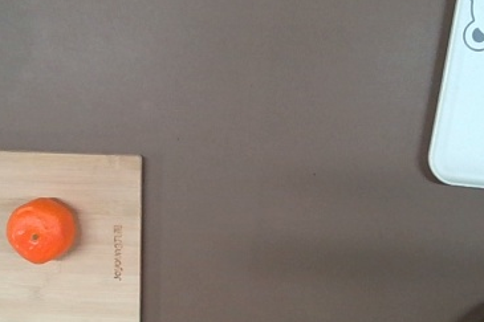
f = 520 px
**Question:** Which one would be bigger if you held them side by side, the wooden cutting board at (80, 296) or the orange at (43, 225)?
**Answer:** wooden cutting board

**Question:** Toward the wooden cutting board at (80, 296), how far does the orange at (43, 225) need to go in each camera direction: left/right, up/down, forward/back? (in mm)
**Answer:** right 25, down 92 and forward 72

